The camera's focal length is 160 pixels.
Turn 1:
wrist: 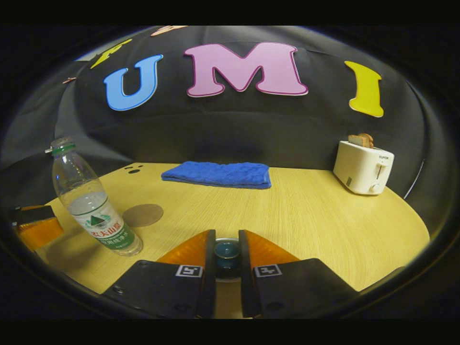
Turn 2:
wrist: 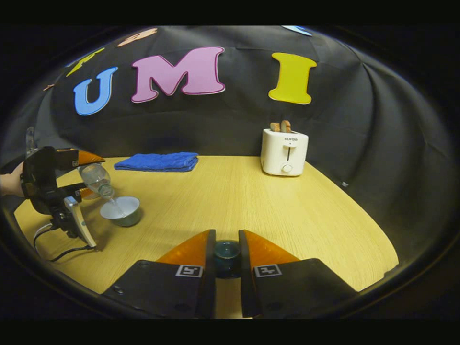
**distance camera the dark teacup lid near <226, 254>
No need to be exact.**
I'd say 0.10 m.

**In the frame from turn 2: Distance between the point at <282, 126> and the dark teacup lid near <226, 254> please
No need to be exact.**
The distance is about 0.49 m.

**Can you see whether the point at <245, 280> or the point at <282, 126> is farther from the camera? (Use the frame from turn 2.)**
Probably the point at <282, 126>.

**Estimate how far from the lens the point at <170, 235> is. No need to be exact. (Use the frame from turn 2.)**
Around 0.22 m.

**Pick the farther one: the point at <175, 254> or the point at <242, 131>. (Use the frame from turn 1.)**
The point at <242, 131>, by depth.

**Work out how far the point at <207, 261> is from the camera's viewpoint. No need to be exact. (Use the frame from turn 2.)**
Approximately 0.08 m.

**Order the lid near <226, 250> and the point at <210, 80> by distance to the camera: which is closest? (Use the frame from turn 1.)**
The lid near <226, 250> is nearer.

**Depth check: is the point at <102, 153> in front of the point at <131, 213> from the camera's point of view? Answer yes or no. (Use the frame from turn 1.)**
no

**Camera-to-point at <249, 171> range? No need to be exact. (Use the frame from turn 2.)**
I'd estimate 0.51 m.

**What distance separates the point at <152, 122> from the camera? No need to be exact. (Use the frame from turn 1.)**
Somewhere near 0.54 m.

